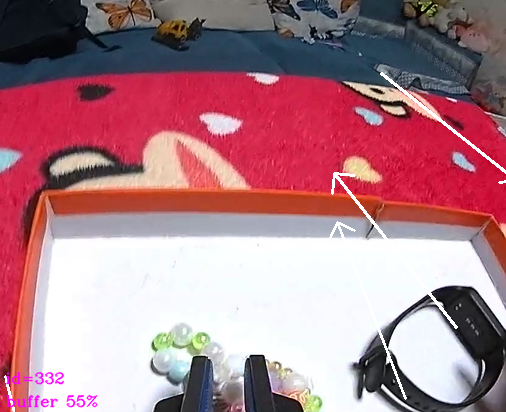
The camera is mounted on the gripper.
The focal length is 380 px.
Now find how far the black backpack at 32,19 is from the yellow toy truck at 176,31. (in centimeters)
Estimated: 50.9 centimeters.
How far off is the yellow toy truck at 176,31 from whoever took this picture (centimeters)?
It's about 124.1 centimeters away.
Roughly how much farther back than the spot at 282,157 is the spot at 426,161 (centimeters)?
It's 5.8 centimeters farther away.
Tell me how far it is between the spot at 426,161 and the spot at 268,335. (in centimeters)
Somewhere around 25.0 centimeters.
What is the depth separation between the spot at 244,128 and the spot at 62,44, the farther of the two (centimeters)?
About 70.6 centimeters.
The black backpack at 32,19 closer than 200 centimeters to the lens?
yes
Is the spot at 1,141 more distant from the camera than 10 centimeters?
yes
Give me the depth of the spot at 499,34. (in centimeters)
The spot at 499,34 sits about 163.9 centimeters away.
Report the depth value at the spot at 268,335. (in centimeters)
Roughly 16.3 centimeters.
